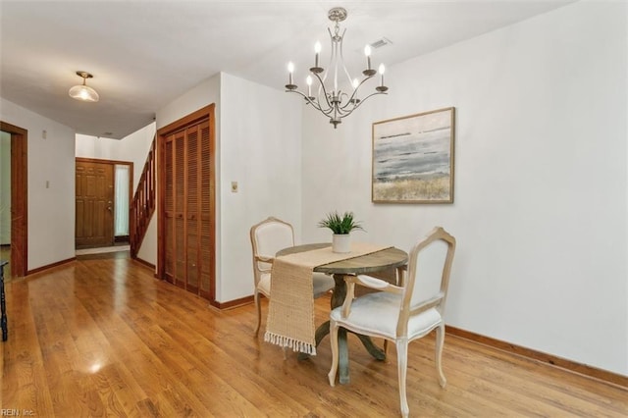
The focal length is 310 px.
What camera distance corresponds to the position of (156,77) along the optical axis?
333cm

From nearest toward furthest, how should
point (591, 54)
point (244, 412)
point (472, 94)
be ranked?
1. point (244, 412)
2. point (591, 54)
3. point (472, 94)

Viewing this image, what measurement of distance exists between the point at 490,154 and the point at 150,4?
2.70 meters

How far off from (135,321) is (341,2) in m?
3.18

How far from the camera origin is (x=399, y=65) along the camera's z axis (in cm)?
299

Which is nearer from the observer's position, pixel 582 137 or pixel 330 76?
pixel 582 137

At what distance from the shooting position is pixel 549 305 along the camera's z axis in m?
2.19

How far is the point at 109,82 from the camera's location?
3.48 m

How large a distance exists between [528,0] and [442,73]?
741mm

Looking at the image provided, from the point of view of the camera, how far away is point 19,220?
174 inches

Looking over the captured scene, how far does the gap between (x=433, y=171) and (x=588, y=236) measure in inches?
45.1

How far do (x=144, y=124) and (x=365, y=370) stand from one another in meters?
5.27

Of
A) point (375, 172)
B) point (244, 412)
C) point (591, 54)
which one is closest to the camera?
point (244, 412)

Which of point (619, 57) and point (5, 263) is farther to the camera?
point (5, 263)

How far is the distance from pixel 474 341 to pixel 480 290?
422 millimetres

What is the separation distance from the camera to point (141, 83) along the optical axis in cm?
352

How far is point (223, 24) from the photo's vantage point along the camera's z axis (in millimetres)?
2336

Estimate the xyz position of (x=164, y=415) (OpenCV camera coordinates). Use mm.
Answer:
(-784, 1082, 1619)

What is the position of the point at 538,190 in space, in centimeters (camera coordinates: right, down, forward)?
(162, -13, 223)

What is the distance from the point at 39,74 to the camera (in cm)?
325

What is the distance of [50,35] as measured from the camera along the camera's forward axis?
250 centimetres

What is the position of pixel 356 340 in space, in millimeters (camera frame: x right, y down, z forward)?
(349, 1080, 2529)

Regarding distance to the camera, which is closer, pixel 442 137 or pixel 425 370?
pixel 425 370
